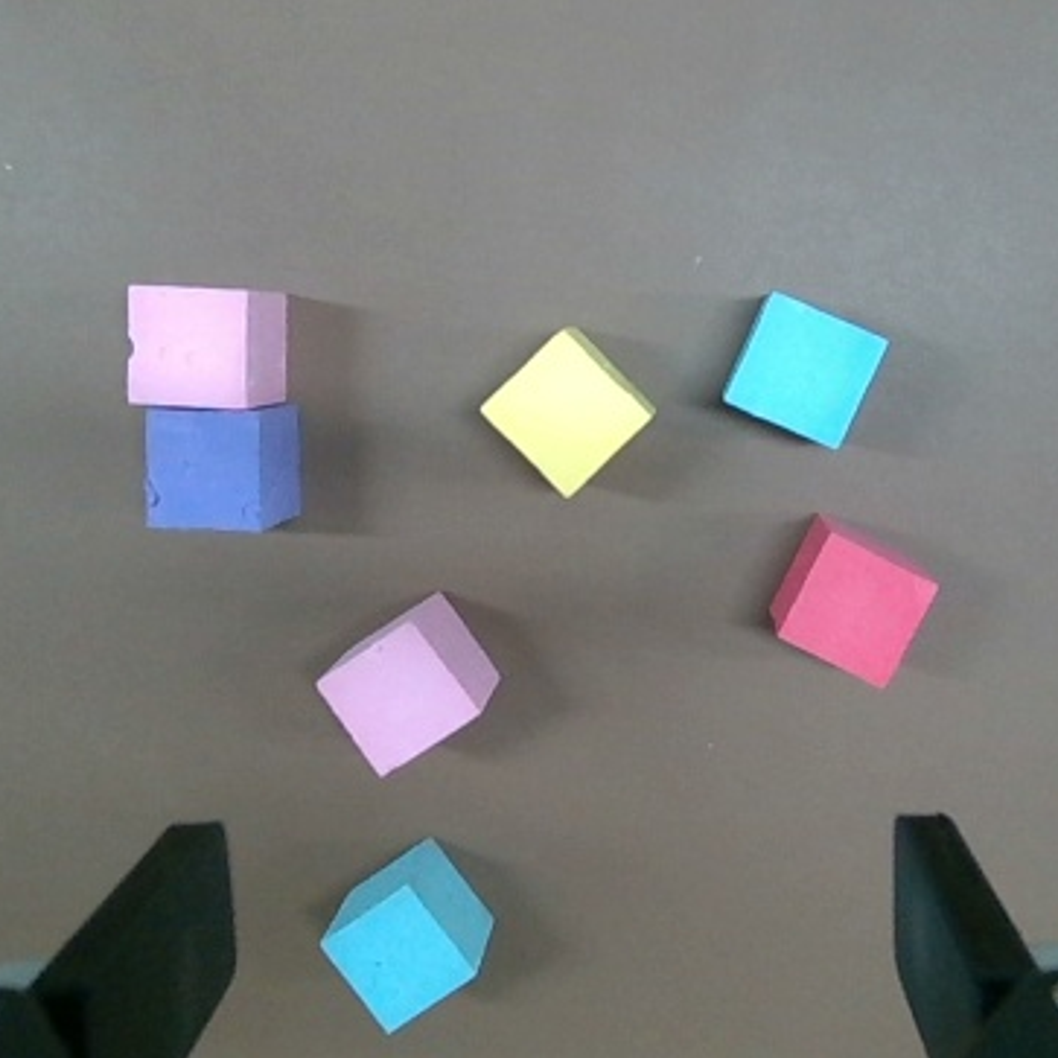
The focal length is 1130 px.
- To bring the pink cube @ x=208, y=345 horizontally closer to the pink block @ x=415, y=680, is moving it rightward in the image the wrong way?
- no
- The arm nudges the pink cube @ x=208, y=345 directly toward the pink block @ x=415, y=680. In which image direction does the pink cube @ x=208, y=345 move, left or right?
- right
